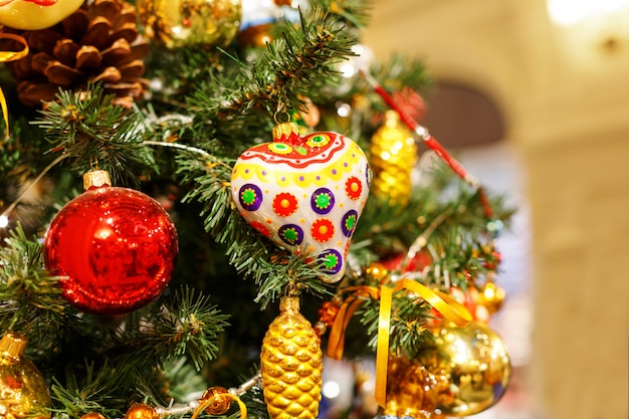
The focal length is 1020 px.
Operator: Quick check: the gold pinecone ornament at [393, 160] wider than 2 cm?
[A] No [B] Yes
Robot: [B] Yes
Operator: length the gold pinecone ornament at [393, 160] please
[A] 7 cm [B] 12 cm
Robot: [A] 7 cm
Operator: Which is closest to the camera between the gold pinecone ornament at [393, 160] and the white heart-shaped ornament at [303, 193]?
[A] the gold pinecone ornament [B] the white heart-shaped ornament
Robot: [B] the white heart-shaped ornament
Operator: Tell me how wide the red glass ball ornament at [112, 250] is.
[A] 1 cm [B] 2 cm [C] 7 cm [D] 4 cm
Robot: [C] 7 cm
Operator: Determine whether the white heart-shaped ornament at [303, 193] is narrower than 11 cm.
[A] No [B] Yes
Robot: [B] Yes
